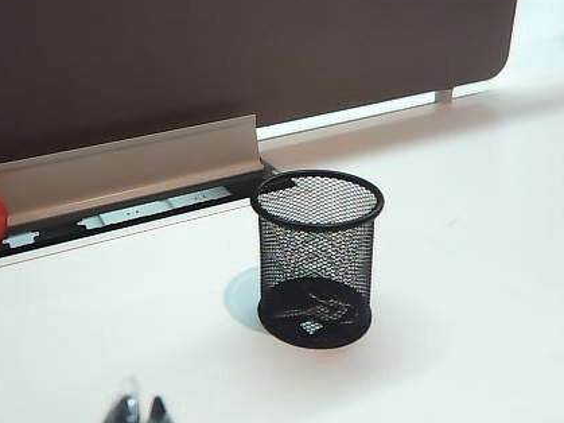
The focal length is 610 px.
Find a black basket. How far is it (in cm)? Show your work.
Location: (311, 209)
Edge pixels: (302, 345), (320, 170)
Apparent span = sqrt((320 - 302)**2 + (345 - 170)**2) = 176 px
Actual span ~ 12.9 cm
Depth = focal length * actual span / apparent span = 610 * 12.9 / 176 = 44.7 cm
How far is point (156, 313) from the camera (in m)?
0.474
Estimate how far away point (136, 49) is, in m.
0.661
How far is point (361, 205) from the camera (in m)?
0.436
